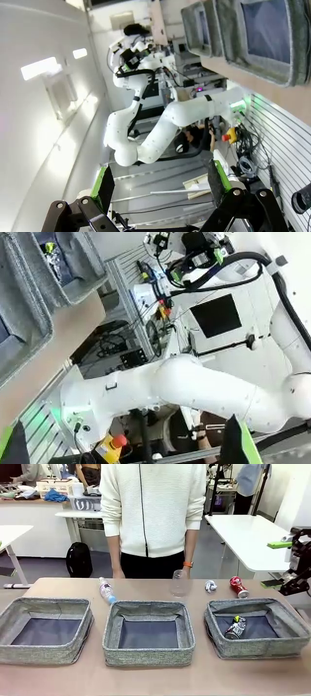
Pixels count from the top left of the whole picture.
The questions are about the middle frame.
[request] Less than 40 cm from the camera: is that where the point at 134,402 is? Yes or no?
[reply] no
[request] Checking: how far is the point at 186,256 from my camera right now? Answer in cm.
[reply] 77.0 cm
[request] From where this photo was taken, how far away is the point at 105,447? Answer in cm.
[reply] 105.6 cm
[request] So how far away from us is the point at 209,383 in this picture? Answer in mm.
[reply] 863 mm
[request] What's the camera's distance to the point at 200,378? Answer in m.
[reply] 0.868 m
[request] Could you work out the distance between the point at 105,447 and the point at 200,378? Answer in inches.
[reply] 15.5 in
